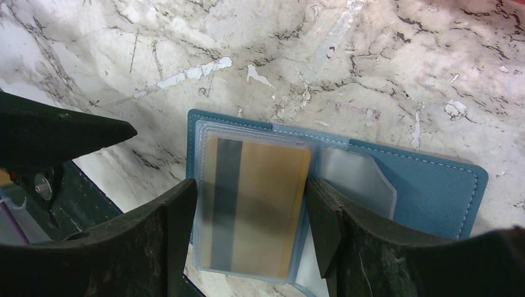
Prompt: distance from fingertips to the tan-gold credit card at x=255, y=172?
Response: Around 1.0 centimetres to the tan-gold credit card at x=255, y=172.

